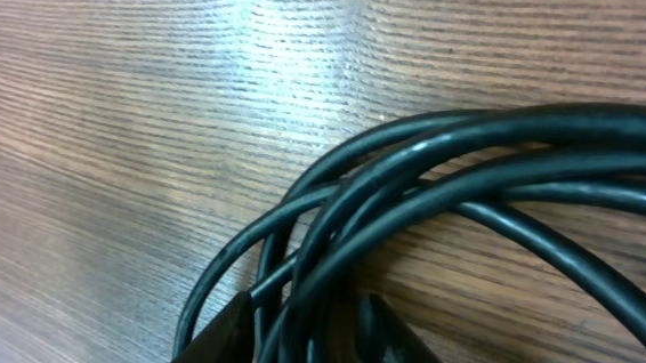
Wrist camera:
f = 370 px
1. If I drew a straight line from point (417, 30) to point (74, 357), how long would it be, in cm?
Roughly 20.2 centimeters in a straight line.
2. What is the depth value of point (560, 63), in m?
That's 0.082 meters.
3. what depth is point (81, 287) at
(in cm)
I'd estimate 16.3 centimeters.
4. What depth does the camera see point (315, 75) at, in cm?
It's about 10.6 centimeters away.
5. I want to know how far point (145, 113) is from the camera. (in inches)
Point (145, 113) sits about 5.3 inches away.
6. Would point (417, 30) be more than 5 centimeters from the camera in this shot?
yes
